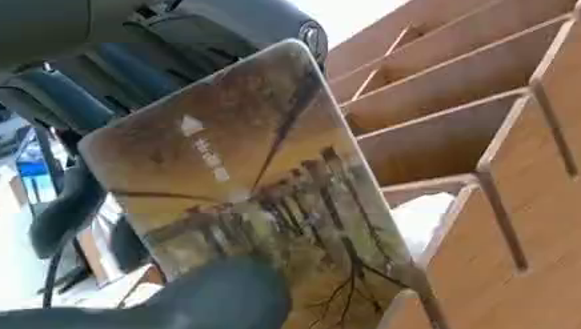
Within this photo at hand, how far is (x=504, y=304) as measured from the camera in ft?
0.38

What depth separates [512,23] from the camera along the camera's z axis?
198 mm

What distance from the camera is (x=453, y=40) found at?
0.22m

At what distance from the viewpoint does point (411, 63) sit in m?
0.23

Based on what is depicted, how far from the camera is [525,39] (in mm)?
178

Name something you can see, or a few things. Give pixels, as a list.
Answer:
- card (260, 205)

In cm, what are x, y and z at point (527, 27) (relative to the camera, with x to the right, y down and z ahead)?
(7.8, -4.5, 19.5)

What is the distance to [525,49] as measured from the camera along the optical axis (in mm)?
180

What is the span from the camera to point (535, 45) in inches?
6.97

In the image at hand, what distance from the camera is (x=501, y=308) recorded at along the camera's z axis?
0.374 feet
